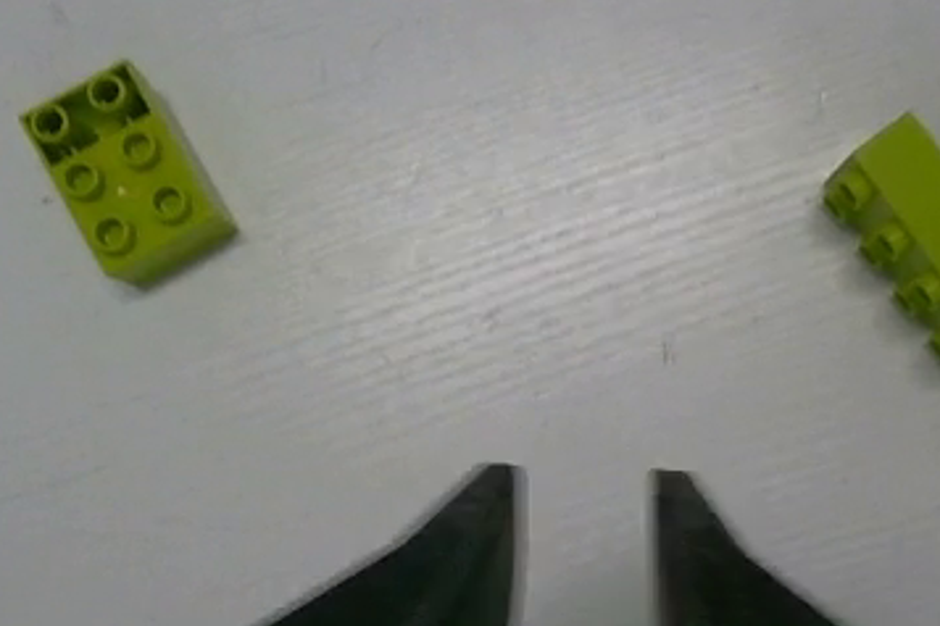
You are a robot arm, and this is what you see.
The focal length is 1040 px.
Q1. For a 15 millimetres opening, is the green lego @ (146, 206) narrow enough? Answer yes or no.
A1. No

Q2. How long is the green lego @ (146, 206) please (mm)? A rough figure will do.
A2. 52 millimetres

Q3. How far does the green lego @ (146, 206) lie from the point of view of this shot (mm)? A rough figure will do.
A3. 260 millimetres

